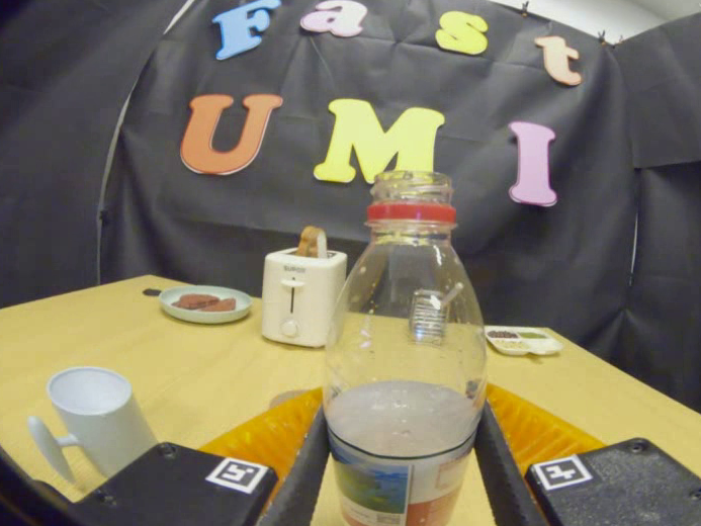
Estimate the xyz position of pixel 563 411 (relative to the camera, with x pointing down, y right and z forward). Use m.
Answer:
(0.217, 0.255, 0.309)

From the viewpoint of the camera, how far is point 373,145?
0.86 m

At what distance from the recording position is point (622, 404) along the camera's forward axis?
30.3 cm

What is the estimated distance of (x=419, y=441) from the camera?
0.298 feet

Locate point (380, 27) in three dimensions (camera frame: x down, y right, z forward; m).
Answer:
(-0.919, 0.061, 0.856)

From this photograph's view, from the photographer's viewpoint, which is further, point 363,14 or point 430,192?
point 363,14

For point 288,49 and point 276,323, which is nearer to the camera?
point 276,323

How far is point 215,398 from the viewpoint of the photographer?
0.31 meters

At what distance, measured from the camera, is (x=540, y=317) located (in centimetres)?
84.6

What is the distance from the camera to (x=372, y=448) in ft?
0.31

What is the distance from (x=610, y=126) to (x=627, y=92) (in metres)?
0.26

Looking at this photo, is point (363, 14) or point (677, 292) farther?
point (363, 14)

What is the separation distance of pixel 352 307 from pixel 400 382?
32mm

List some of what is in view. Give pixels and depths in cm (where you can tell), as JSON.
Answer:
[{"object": "orange ribbed coaster", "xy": [548, 436], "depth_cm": 8.1}, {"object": "white cup", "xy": [98, 416]}, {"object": "white toaster", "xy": [300, 294], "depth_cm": 50.1}, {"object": "wooden table", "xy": [189, 367], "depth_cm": 37.4}, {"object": "clear plastic bottle", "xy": [404, 357]}, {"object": "flat packet", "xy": [521, 342]}]

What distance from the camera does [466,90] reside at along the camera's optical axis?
851 mm

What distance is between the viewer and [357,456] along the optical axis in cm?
9.6

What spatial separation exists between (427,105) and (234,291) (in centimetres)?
78.0

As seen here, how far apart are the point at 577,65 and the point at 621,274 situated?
928mm
